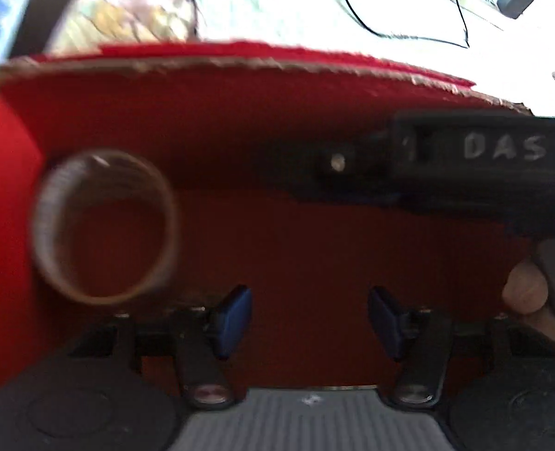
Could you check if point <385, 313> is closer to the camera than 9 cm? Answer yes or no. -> No.
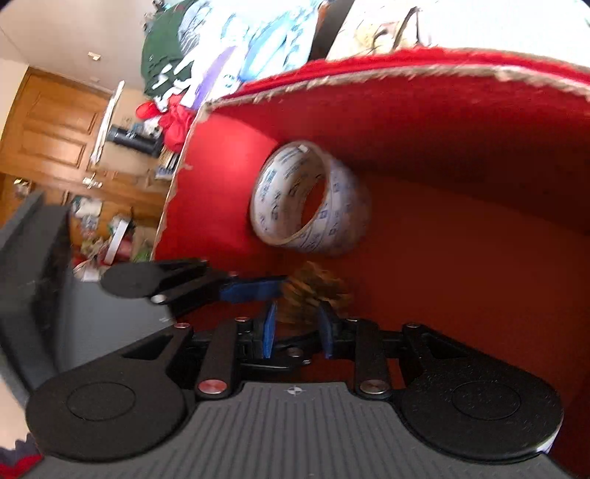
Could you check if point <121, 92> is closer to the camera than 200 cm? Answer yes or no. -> Yes.
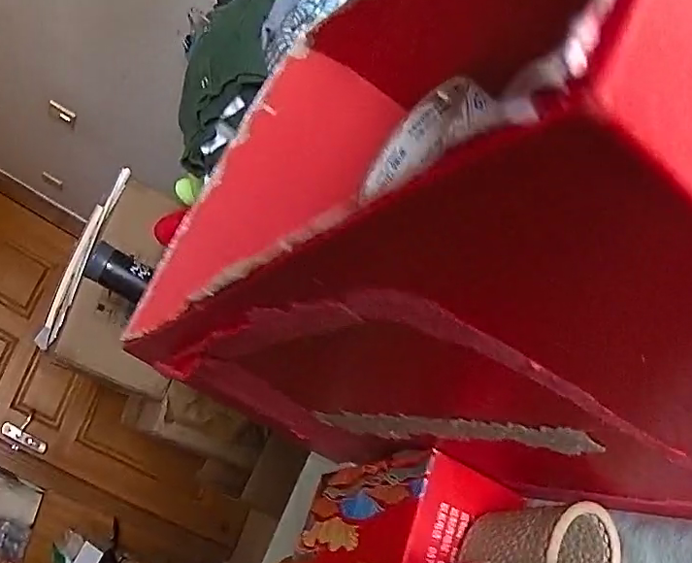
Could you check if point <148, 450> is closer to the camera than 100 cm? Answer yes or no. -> No.
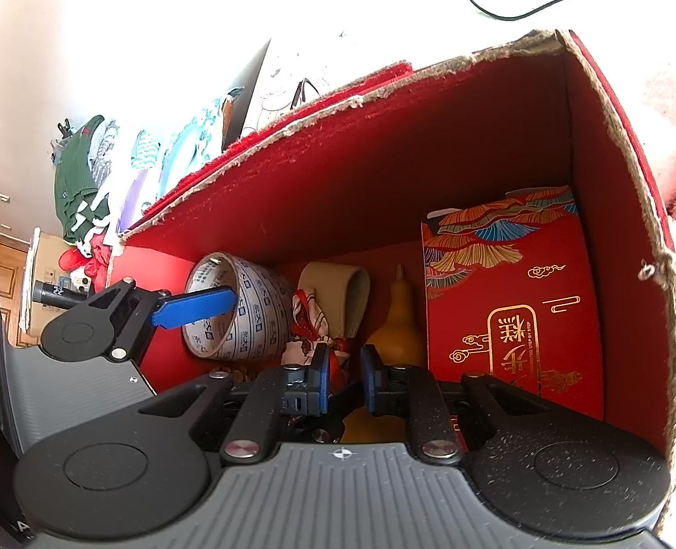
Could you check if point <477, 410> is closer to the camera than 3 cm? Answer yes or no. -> No.
